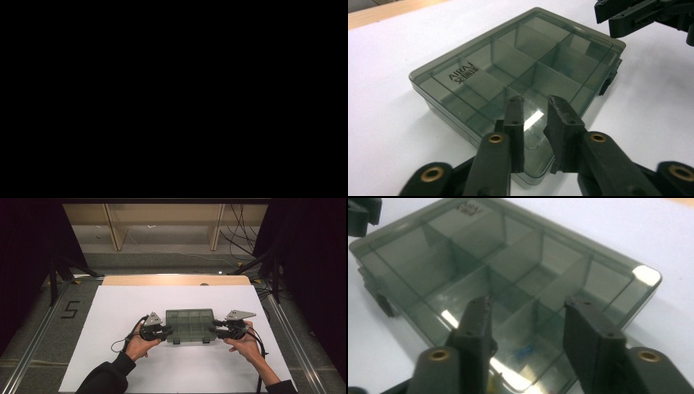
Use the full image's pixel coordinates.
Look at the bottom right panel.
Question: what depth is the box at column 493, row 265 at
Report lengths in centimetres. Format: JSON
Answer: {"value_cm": 18.4}

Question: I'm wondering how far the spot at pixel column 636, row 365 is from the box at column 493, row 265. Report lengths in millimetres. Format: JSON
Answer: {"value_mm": 135}

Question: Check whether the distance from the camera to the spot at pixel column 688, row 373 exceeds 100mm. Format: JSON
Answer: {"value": true}

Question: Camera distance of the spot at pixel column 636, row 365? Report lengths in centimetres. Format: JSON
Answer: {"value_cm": 6.6}

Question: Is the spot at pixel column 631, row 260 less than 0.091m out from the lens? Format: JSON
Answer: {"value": false}

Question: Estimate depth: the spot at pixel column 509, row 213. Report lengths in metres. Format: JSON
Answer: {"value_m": 0.227}

